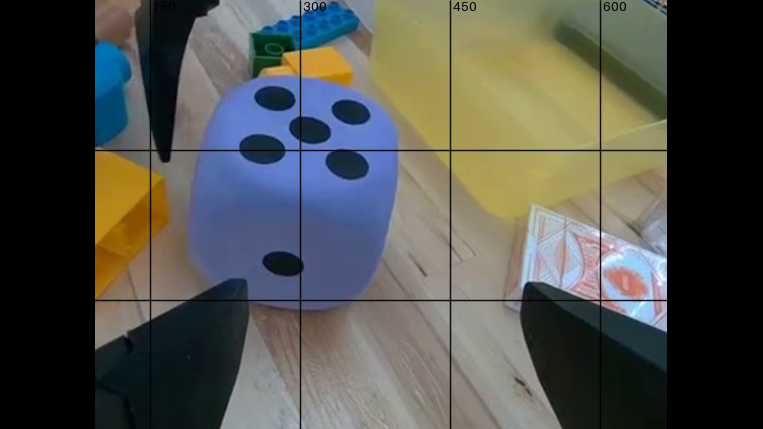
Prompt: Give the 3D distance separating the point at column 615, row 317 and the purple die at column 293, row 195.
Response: 11.0 cm

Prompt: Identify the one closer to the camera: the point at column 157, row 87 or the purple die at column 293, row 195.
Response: the purple die at column 293, row 195

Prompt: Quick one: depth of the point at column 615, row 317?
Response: 8.9 cm

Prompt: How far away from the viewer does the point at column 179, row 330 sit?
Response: 7.5 cm

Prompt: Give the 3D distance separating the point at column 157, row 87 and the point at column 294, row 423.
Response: 15.6 cm

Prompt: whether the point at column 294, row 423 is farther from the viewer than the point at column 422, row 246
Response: no

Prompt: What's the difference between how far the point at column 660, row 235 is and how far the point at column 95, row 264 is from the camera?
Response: 12.6 cm

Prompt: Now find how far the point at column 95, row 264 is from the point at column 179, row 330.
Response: 15.8 cm

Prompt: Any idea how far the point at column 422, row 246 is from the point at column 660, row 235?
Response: 17.2 cm

